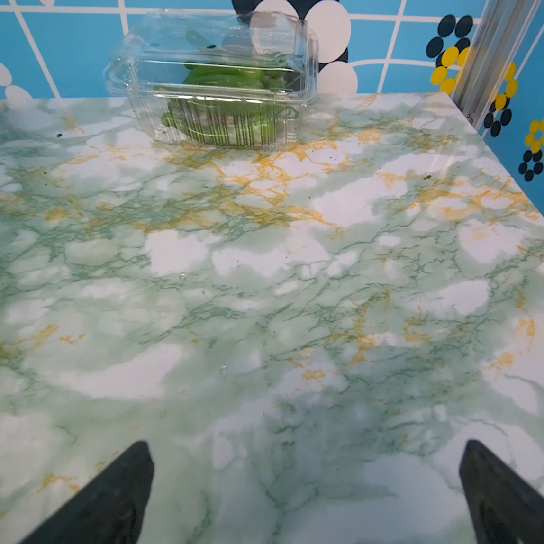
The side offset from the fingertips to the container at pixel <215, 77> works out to 0.074 meters left.
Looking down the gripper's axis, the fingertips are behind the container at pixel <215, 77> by 0.260 meters.
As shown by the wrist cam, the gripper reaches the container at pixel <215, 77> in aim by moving up.
